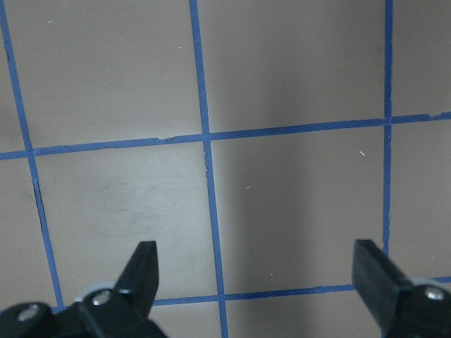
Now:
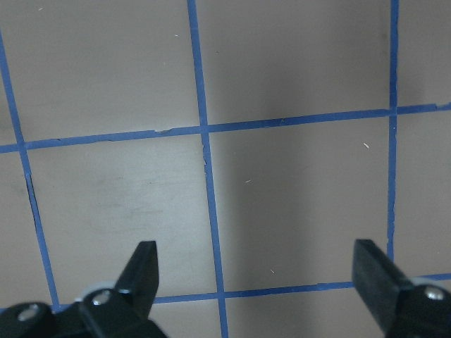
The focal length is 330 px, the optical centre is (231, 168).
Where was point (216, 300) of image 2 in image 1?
[217, 302]
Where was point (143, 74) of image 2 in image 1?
[148, 84]
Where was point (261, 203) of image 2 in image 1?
[260, 208]
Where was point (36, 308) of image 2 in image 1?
on the gripper
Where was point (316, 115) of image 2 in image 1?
[313, 124]
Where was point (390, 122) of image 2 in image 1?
[384, 131]
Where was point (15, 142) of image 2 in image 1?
[23, 149]
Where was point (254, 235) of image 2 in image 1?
[254, 239]
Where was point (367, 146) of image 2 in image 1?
[363, 154]
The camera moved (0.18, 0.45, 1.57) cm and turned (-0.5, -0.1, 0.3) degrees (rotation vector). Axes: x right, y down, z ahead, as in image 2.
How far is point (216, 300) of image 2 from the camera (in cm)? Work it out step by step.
Same point in image 1: (217, 302)
Lens distortion: small
Without the rotation = (217, 302) rotated by (0.5, 0.1, -0.3) degrees = (218, 299)
Disparity in x = 218 - 216 = 2 px, too small to triangulate
Depth by eye ≈ 47.1 cm
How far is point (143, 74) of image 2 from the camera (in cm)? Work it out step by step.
Same point in image 1: (148, 84)
Lens distortion: small
Without the rotation = (148, 84) rotated by (0.5, 0.1, -0.3) degrees = (148, 81)
Disparity in y = 81 - 74 = 7 px, too small to triangulate
Depth by eye ≈ 40.7 cm
